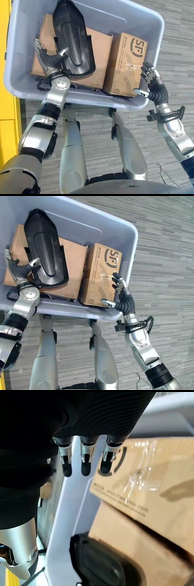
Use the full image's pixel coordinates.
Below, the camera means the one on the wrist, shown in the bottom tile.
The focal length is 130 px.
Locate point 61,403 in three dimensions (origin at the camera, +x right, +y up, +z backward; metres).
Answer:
(-0.014, 0.034, -0.052)

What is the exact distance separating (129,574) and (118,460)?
0.250 meters

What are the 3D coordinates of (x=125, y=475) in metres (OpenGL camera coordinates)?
(0.063, 0.030, -0.297)

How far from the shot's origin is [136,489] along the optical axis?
0.273m

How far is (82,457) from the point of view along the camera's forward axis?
0.168 metres

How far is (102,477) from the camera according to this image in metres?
0.354

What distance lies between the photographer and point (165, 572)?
23.1 cm

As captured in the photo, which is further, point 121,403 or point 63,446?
point 63,446

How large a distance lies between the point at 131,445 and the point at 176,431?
0.078 m

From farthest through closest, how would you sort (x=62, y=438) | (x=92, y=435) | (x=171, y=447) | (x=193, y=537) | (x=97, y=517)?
(x=97, y=517)
(x=171, y=447)
(x=193, y=537)
(x=62, y=438)
(x=92, y=435)

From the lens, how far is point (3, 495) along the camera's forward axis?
49 mm

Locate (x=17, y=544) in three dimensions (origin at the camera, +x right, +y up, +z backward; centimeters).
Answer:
(-4.6, -3.2, -6.7)

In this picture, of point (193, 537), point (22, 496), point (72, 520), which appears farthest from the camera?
point (72, 520)

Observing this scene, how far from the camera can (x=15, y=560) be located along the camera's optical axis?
2.80 inches

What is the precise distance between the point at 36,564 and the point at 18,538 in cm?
3.2

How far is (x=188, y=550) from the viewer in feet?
0.635

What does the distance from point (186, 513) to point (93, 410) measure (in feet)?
0.666

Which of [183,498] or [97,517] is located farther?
[97,517]

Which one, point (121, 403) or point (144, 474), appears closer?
point (121, 403)

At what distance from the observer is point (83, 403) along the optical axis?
65 mm

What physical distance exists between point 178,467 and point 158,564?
0.560 feet

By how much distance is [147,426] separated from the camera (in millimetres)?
284

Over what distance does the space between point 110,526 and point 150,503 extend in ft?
0.411
